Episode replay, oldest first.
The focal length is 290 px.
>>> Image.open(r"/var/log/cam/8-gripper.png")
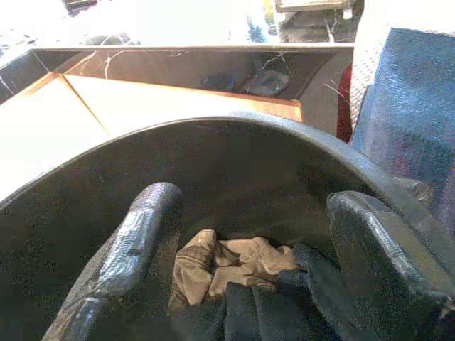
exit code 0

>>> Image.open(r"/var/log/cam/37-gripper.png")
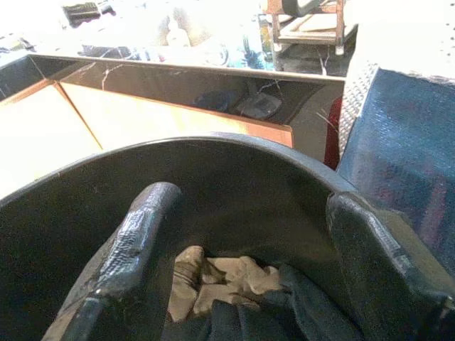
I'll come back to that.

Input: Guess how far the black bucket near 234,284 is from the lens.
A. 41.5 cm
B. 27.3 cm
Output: B. 27.3 cm
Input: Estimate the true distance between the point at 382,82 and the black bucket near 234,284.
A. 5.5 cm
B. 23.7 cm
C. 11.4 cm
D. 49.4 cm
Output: B. 23.7 cm
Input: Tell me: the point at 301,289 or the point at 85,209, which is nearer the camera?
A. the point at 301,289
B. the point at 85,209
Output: A. the point at 301,289
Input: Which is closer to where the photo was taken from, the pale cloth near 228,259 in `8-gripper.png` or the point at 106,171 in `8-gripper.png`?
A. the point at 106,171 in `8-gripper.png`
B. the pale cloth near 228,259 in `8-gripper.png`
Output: A. the point at 106,171 in `8-gripper.png`
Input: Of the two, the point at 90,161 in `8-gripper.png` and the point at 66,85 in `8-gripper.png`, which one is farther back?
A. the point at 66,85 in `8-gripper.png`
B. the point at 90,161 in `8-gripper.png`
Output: A. the point at 66,85 in `8-gripper.png`
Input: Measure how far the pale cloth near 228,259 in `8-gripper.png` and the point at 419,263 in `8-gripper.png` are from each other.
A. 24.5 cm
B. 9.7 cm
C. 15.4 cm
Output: A. 24.5 cm
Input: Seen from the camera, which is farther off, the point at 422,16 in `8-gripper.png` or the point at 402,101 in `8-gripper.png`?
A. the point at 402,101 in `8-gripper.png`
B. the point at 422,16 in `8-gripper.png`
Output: A. the point at 402,101 in `8-gripper.png`
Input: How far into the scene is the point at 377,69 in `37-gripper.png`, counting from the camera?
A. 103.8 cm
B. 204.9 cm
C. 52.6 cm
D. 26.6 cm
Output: D. 26.6 cm
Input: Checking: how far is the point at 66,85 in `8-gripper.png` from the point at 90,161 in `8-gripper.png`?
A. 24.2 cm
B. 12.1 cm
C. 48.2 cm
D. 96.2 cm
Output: D. 96.2 cm
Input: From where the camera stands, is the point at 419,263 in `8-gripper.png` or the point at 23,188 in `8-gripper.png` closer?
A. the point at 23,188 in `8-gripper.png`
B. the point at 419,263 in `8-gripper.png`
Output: B. the point at 419,263 in `8-gripper.png`
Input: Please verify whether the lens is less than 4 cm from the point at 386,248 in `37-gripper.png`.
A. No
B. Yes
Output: A. No
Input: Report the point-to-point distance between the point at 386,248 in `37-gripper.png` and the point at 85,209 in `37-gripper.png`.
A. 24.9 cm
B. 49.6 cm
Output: A. 24.9 cm
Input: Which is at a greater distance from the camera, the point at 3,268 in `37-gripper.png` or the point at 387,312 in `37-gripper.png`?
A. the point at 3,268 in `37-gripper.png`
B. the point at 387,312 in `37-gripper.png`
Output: A. the point at 3,268 in `37-gripper.png`
